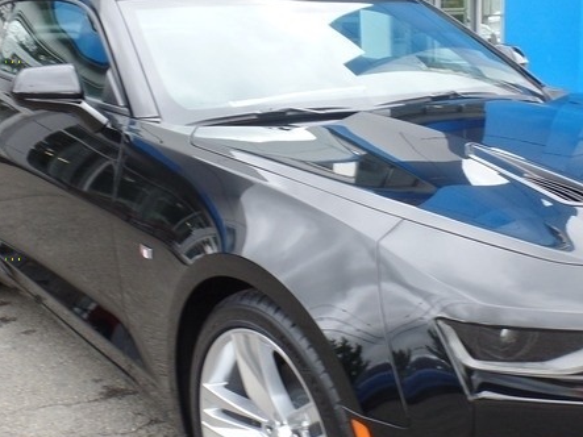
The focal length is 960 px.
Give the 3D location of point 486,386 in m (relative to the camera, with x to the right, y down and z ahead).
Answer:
(0.37, 0.32, 1.80)

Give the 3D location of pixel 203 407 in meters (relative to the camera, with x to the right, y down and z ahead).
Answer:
(-0.23, 0.50, 2.57)

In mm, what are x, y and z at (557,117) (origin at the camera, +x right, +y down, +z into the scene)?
(838, -319, 2982)

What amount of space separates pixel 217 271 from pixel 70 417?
4.66 ft

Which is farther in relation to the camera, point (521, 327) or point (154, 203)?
point (154, 203)

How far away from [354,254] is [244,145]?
677 mm

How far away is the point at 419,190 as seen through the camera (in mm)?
2170

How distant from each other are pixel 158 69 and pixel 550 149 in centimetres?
124

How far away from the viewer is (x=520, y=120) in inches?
115

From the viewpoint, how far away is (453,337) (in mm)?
1831

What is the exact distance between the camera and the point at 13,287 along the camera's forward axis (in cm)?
405

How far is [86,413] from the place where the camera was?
11.6ft

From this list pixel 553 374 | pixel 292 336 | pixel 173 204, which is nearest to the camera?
pixel 553 374

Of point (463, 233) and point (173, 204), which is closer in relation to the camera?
point (463, 233)

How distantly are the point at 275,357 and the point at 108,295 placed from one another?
0.95 metres

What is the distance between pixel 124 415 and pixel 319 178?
1.60m

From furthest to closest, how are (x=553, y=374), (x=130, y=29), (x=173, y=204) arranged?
(x=130, y=29), (x=173, y=204), (x=553, y=374)

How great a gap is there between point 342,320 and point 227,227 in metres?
0.50

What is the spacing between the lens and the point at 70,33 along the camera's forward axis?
361cm

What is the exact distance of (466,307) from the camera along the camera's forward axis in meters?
1.83

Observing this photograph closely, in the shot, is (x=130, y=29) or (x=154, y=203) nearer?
(x=154, y=203)

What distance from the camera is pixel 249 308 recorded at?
2.26m

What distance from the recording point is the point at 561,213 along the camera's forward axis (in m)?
2.09
